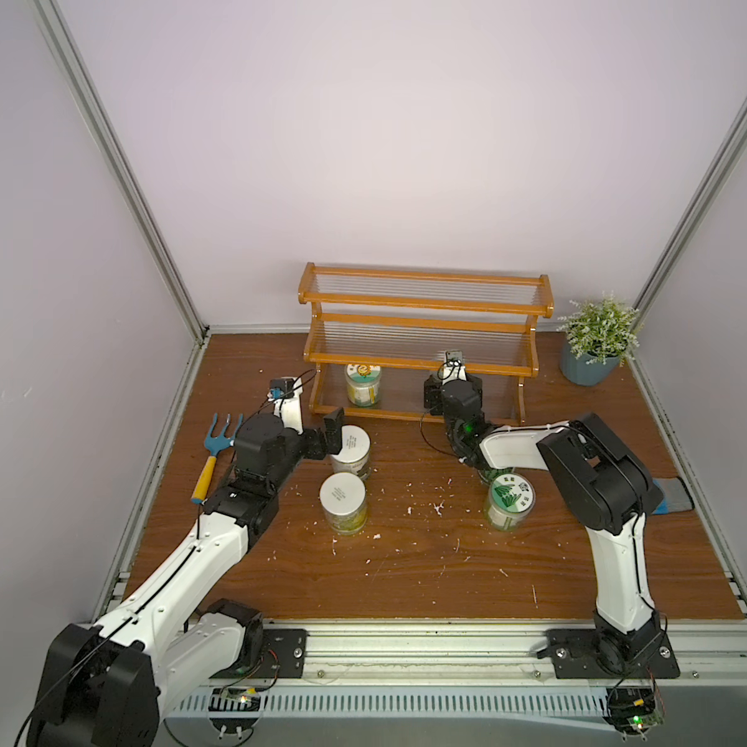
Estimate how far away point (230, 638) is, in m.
0.62
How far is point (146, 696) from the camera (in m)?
0.41
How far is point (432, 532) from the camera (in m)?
0.88
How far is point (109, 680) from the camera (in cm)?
39.3
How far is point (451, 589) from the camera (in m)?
0.82
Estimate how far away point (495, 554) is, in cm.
85.7
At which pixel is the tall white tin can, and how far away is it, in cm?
(342, 495), 82.6 cm
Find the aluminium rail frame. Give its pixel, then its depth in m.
(404, 667), 0.742 m
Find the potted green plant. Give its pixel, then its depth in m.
(586, 356), 1.011 m
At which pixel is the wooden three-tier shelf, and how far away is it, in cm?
(404, 325), 97.8 cm
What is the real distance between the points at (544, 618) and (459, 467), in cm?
30.1
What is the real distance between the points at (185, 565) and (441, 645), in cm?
48.0
